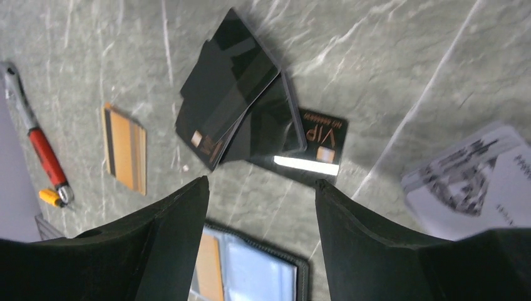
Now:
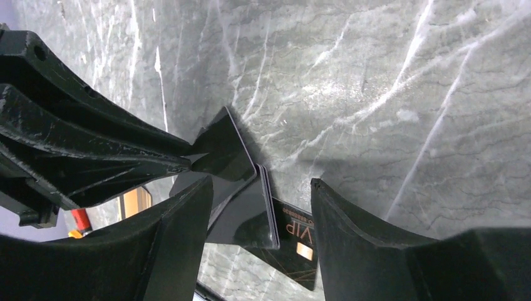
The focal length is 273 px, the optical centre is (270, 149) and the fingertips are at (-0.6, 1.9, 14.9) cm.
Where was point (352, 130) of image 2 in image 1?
[389, 18]
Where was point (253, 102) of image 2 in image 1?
[276, 3]
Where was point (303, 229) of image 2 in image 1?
[325, 132]
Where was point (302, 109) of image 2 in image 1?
[333, 3]
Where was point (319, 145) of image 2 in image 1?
[350, 40]
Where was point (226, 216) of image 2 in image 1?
[243, 133]
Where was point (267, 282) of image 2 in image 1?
[281, 197]
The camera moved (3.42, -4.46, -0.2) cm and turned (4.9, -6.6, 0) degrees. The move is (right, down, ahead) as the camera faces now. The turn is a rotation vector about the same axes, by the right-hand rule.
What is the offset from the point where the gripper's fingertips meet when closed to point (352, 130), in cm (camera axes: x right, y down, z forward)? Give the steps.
Match in image 1: (389, 18)
Lens distortion: small
With the camera's turn undone = (389, 18) rotated by (-4.9, 6.6, 0) degrees = (423, 39)
Shift in y = 39 − 130 = -91 px
Pixels from centre = 39 − 149 = -110 px
Depth = (focal length × move down − pixels from centre × move ahead) / shift = (273 × (-4.46) − (-110) × (-0.2)) / (-91) = (-1217.58 − 22) / (-91) = -1239.58 / (-91) = 13.6 cm
Right of the camera = (x − centre x) × depth / focal length = (352 − 270) × 13.6 / 273 = 4.1 cm
Down from the camera = (y − centre y) × depth / focal length = (130 − 149) × 13.6 / 273 = -0.9 cm
Offset = (right, down, depth) − fingertips = (4.1, -0.9, 13.6) − (-0.6, 1.9, 14.9) = (4.7, -2.8, -1.3) cm
Is that point where the fingertips would close? no
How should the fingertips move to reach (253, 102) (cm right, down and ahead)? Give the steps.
Match in image 1: (276, 3)
Lens distortion: small
With the camera's turn undone = (276, 3) rotated by (-4.9, 6.6, 0) degrees = (307, 31)
Shift in y = 31 − 102 = -71 px
Pixels from centre = 31 − 149 = -118 px
Depth = (focal length × move down − pixels from centre × move ahead) / shift = (273 × (-4.46) − (-118) × (-0.2)) / (-71) = (-1217.58 − 23.6) / (-71) = -1241.18 / (-71) = 17.5 cm
Right of the camera = (x − centre x) × depth / focal length = (253 − 270) × 17.5 / 273 = -1.1 cm
Down from the camera = (y − centre y) × depth / focal length = (102 − 149) × 17.5 / 273 = -3.0 cm
Offset = (right, down, depth) − fingertips = (-1.1, -3.0, 17.5) − (-0.6, 1.9, 14.9) = (-0.5, -4.9, 2.6) cm
Is that point where the fingertips would close? no
